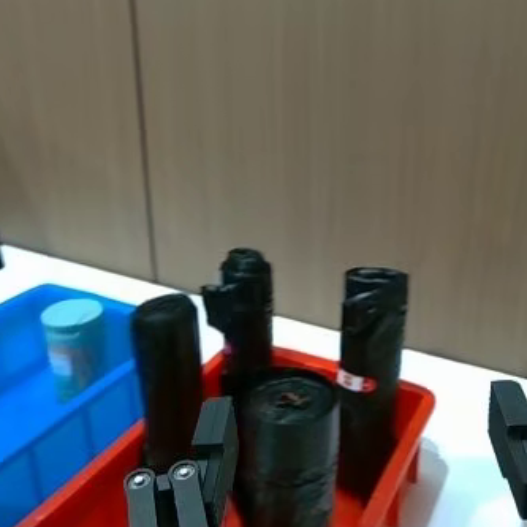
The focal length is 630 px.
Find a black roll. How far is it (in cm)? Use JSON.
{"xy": [374, 310], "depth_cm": 41.3}
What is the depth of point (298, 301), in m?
0.691
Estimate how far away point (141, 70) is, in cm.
68.0
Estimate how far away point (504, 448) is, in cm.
14.5
